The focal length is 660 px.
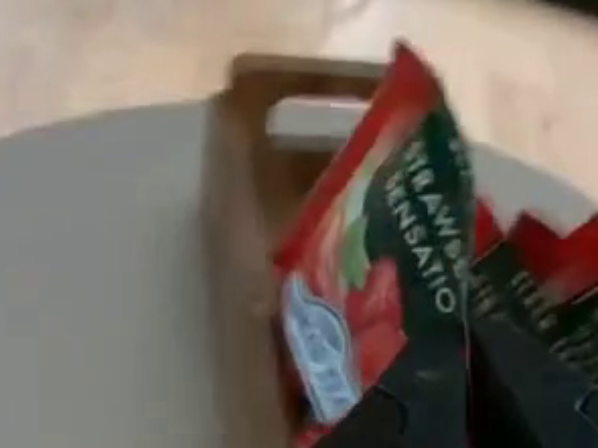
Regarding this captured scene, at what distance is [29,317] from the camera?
0.204 metres

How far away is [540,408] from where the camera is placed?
0.067 metres

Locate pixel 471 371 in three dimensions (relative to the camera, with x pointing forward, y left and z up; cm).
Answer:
(8.5, -2.3, -2.0)

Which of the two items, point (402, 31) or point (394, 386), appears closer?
point (394, 386)

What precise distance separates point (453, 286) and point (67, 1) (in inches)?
10.62

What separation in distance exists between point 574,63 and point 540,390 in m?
0.354

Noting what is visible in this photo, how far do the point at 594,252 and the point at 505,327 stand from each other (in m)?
0.044

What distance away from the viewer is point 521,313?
134 millimetres

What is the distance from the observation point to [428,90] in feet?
0.406

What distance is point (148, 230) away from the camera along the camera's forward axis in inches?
9.17

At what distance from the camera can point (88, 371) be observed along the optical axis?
195mm

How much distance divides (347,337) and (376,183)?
30 millimetres

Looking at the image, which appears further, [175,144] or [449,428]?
[175,144]

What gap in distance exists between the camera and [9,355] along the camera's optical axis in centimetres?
19.5

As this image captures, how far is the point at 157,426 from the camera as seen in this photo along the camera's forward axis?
0.187m

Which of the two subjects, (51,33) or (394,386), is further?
(51,33)

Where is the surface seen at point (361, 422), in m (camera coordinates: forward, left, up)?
(0.066, -0.007, -0.020)

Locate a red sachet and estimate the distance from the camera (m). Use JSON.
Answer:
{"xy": [363, 246], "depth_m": 0.127}
